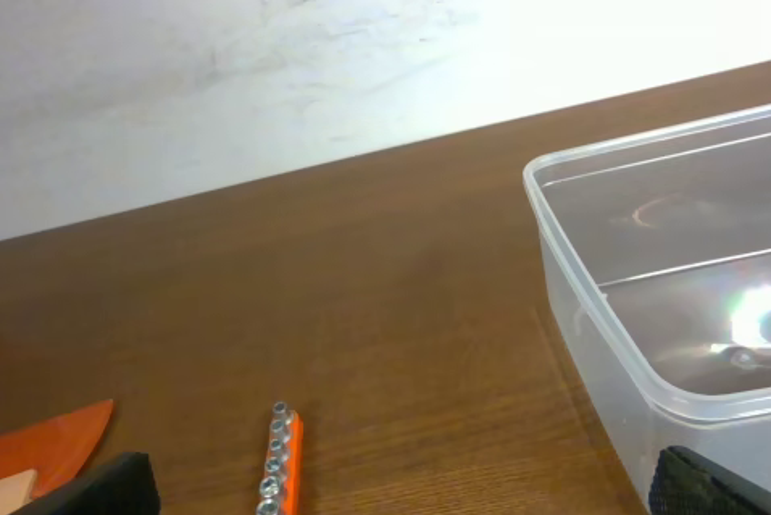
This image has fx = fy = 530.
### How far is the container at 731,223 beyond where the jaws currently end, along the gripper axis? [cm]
24.1

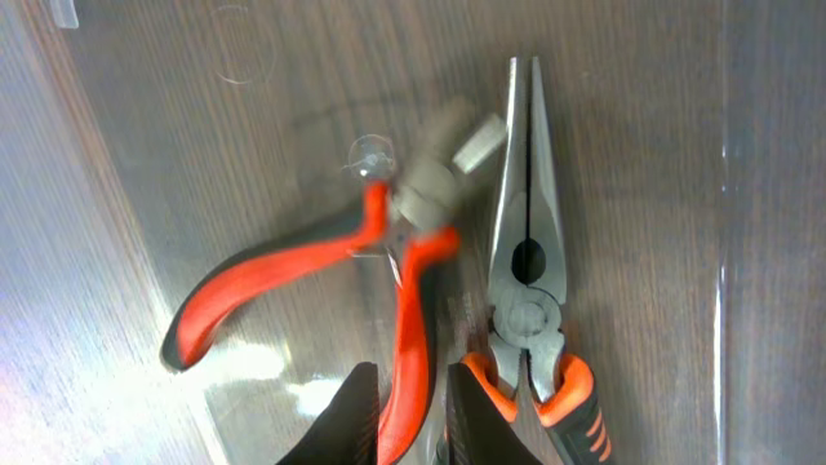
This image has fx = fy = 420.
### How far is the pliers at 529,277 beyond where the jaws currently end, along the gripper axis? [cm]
1.8

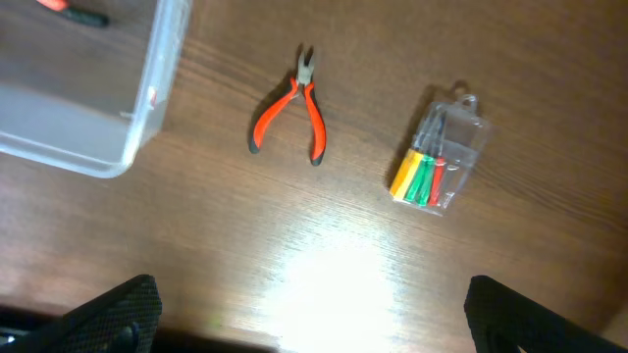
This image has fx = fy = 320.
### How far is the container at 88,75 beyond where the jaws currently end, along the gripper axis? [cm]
22.6

